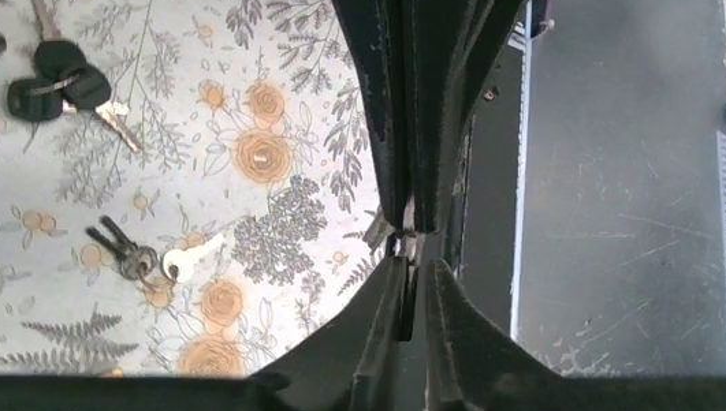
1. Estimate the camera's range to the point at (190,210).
approximately 397mm
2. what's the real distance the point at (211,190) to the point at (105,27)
approximately 125mm
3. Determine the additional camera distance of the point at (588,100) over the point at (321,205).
approximately 173mm
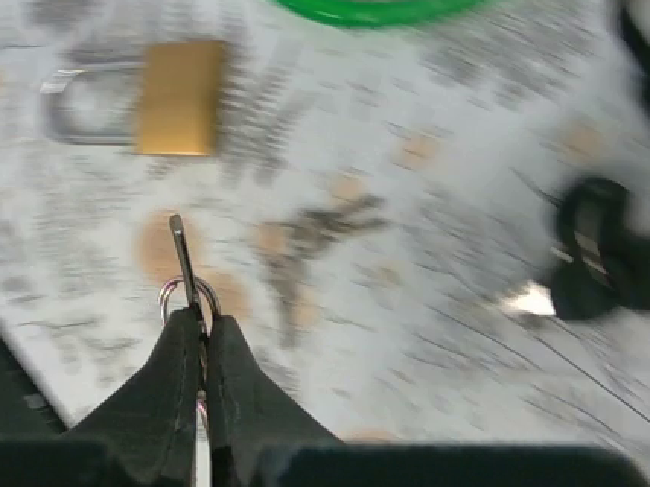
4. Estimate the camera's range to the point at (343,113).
approximately 305mm
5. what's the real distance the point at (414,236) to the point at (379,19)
approximately 95mm
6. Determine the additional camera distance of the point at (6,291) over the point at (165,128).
approximately 51mm
